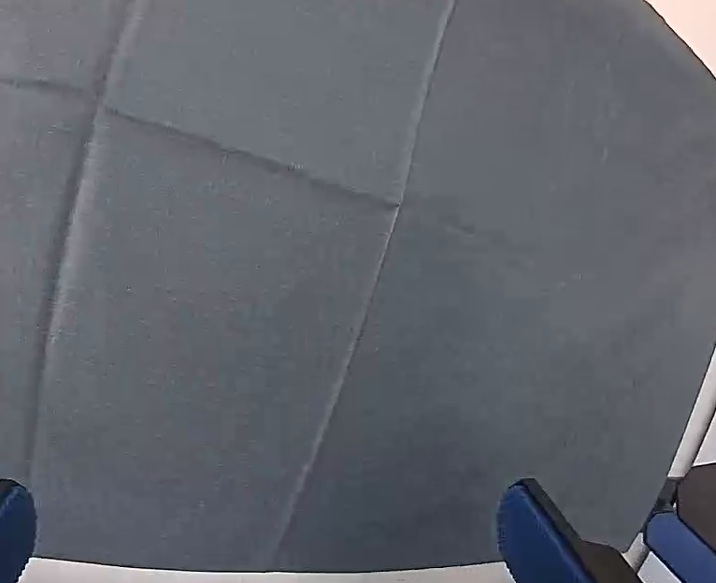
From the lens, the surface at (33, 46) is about 262 mm away.
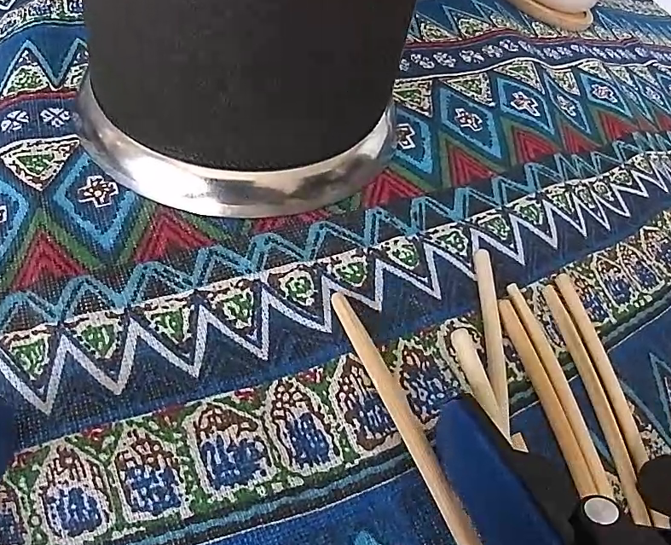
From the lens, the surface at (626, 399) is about 147 mm away.
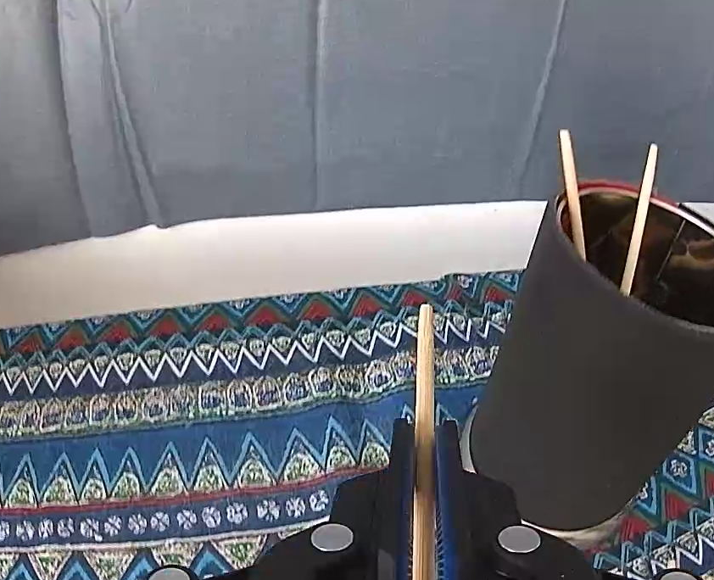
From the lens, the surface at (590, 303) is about 167 mm away.
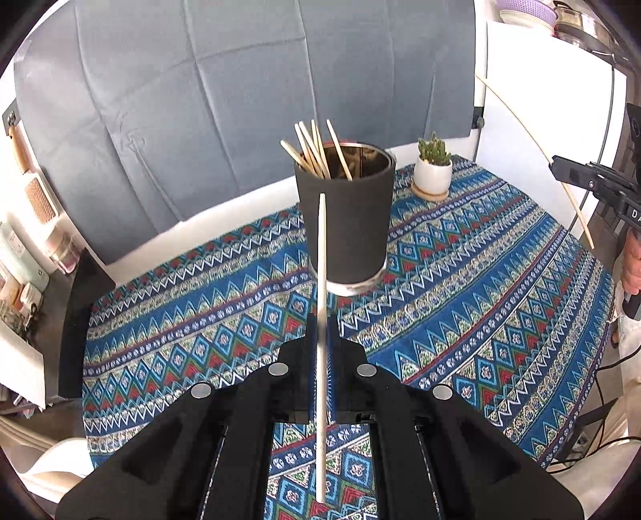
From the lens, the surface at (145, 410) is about 219 mm away.
